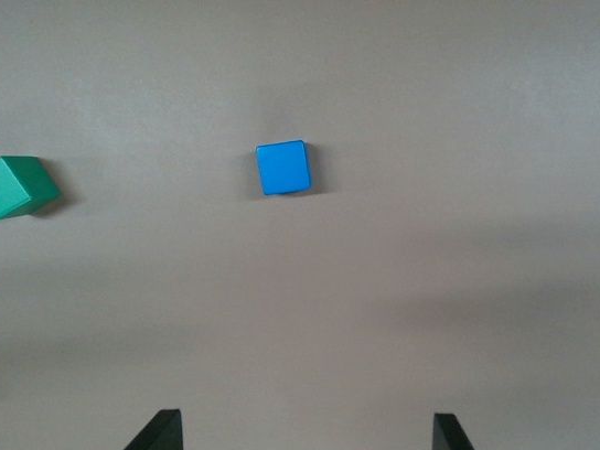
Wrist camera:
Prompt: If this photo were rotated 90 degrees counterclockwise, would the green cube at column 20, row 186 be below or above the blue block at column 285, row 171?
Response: Below

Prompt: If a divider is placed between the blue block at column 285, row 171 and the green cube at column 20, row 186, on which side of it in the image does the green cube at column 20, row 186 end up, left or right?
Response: Left

